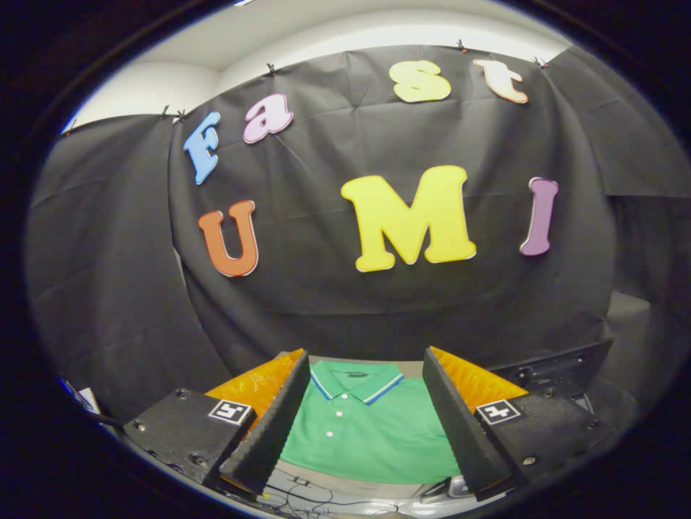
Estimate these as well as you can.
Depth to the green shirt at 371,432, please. 22.6 centimetres.
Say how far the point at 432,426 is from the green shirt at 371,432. 8.4 centimetres.
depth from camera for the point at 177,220 88.1 centimetres.
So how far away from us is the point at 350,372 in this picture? 38.4 centimetres.
